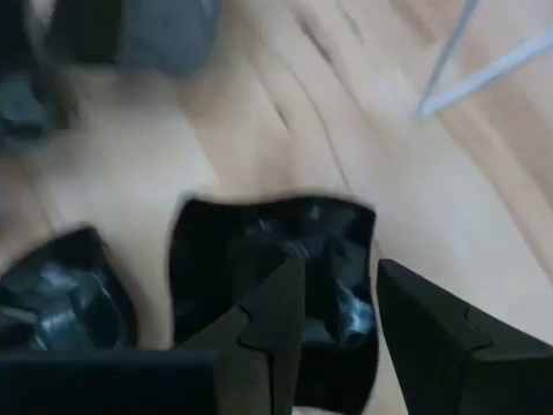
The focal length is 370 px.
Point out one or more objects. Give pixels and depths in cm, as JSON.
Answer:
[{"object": "wavy square plate", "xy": [210, 259], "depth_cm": 16.8}]

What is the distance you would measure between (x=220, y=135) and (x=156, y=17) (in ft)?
0.203

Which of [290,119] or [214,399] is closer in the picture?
[214,399]

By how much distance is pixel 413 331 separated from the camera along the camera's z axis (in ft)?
0.251

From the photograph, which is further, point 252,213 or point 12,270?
point 12,270

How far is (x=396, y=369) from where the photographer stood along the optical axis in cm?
8.7

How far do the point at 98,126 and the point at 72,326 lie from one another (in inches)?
4.21

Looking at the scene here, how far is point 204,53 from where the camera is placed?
187 millimetres

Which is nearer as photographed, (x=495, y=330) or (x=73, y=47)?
(x=495, y=330)

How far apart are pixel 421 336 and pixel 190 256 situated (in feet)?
0.383

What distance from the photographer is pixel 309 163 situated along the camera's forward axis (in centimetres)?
18.9

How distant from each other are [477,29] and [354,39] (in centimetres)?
6.1

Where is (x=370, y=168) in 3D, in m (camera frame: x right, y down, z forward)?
(0.047, -0.019, 0.183)

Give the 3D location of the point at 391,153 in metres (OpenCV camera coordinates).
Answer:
(0.057, -0.027, 0.181)

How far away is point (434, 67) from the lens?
180 mm

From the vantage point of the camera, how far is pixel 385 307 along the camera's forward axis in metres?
0.094

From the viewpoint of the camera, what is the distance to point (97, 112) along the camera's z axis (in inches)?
8.50

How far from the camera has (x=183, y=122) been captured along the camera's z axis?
0.205m
